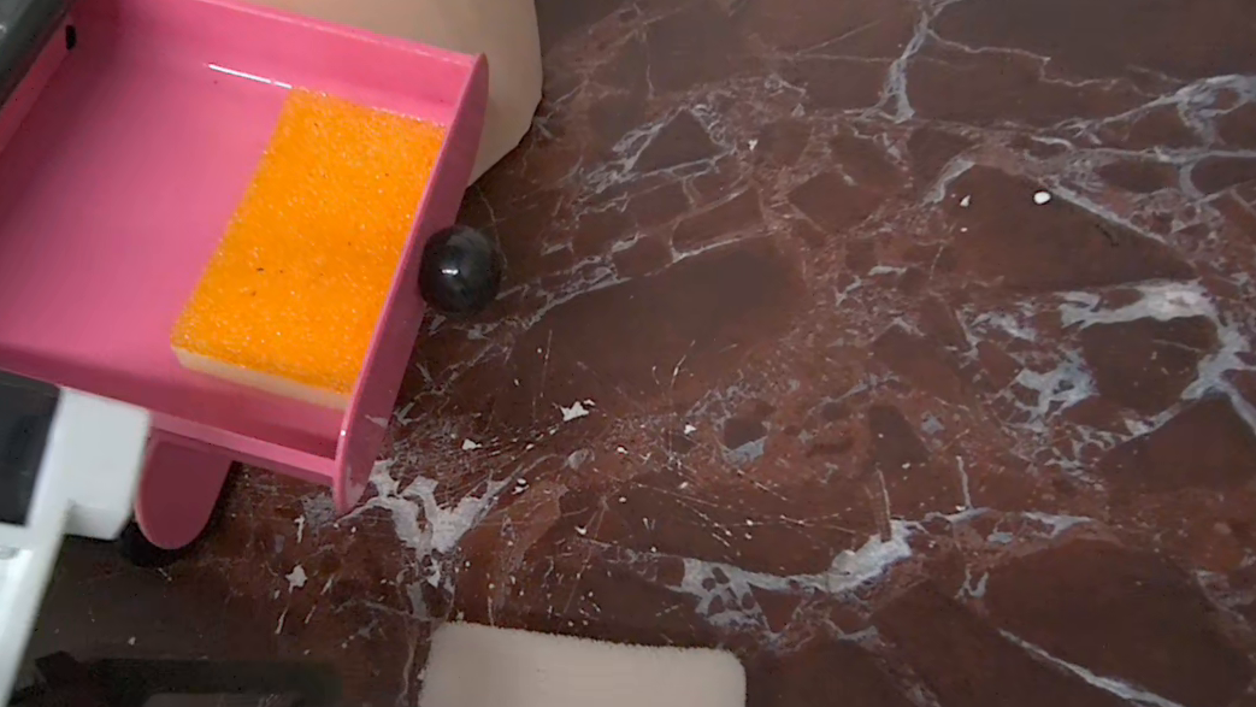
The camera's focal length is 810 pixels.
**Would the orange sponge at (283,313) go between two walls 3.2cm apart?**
nope

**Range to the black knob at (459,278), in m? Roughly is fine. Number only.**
0.28

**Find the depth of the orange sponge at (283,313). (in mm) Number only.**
277

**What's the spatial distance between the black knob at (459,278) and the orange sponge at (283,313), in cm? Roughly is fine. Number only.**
6

